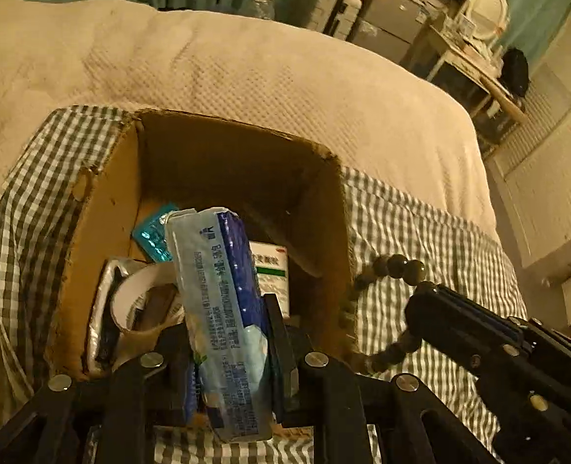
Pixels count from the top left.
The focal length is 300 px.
[request] distance the spot at pixel [180, 185] and the spot at pixel [5, 183]
(in cm) Just the number.
[reply] 24.0
[request] How far does the camera sit from the spot at pixel [269, 385], in cm? Just the number.
[reply] 8.3
[request] Tell me the distance between the camera and the spot at pixel [374, 421]. (in cm) Just the number.
[reply] 6.9
[request] Camera distance of the spot at pixel [180, 185], in cm? Just the number.
[reply] 35.2
[request] What is the distance between the camera and the spot at pixel [200, 162], in cm? Just the number.
[reply] 32.3
[request] How far is the spot at pixel [288, 123] from me, looking through this camera, in cm? Just the number.
[reply] 47.6
[request] What's the z-distance of the spot at pixel [313, 308] from the camera, in cm? Just the number.
[reply] 31.4
